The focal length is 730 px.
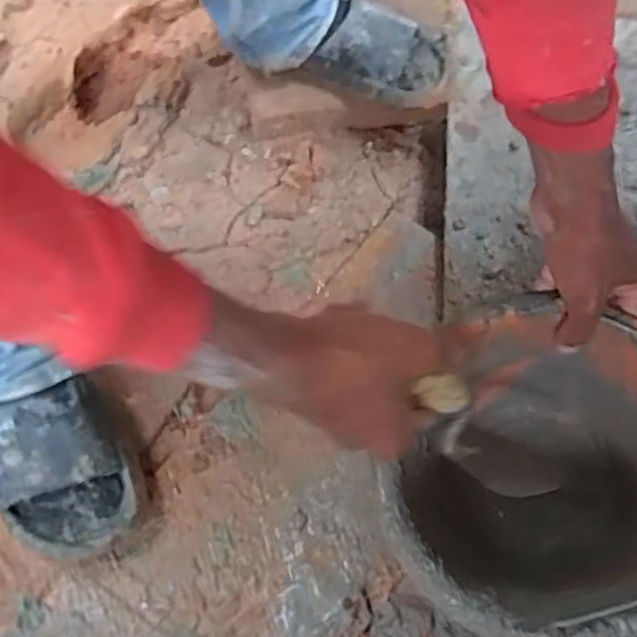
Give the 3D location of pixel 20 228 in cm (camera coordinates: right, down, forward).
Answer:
(-11.0, -3.3, 28.9)

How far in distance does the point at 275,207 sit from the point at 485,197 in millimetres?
259

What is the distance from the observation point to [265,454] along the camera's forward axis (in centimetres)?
72.9

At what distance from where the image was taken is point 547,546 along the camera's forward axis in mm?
684

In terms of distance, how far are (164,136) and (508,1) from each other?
0.687 m

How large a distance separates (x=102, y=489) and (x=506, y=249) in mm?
493

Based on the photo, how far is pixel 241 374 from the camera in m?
0.344

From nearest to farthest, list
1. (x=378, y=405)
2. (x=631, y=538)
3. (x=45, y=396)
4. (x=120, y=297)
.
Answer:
(x=120, y=297), (x=378, y=405), (x=631, y=538), (x=45, y=396)

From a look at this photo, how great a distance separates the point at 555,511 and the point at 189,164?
0.619 meters

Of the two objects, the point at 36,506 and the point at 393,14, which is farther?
the point at 393,14

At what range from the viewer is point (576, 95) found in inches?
15.08

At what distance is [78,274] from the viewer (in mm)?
300

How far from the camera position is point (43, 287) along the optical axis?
0.291 m

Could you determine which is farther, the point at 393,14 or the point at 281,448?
the point at 393,14

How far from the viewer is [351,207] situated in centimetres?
90.2

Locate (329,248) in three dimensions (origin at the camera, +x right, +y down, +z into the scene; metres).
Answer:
(0.015, -0.083, 0.874)

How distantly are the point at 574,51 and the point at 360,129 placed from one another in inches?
24.24

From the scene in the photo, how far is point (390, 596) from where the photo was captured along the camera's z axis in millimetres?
665

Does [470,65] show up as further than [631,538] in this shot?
Yes

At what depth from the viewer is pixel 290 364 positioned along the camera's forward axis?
356 millimetres

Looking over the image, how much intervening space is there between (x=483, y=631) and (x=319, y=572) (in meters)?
0.218

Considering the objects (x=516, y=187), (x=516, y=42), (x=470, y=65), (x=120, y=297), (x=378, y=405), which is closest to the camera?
(x=120, y=297)

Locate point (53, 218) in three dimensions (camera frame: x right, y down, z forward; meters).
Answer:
(-0.102, -0.038, 0.299)
